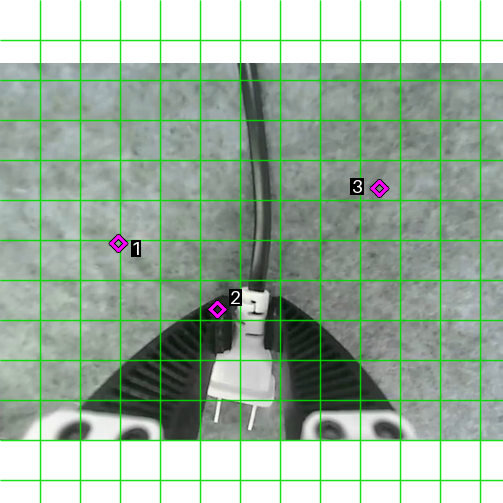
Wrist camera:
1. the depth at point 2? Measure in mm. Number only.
114
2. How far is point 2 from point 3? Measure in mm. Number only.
66
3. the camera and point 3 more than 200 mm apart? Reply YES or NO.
NO.
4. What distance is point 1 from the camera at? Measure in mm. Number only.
116
